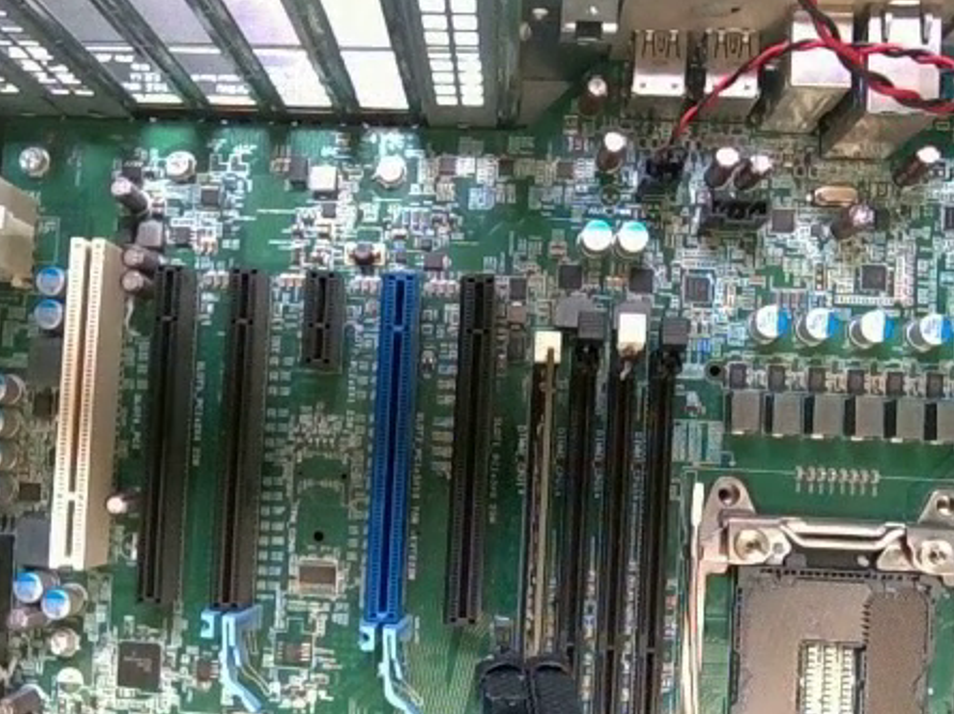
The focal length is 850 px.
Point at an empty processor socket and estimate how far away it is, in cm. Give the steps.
Position in the image: (833, 665)
Edges: (739, 675), (921, 683)
Size in the image = √((921 − 739)² + (683 − 675)²) = 182 px
True size ≈ 4.6 cm
Depth = focal length × true size / size in the image = 850 × 4.6 / 182 = 21.5 cm
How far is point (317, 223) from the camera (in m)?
0.23
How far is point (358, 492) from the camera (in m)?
0.23
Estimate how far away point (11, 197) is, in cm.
21.9
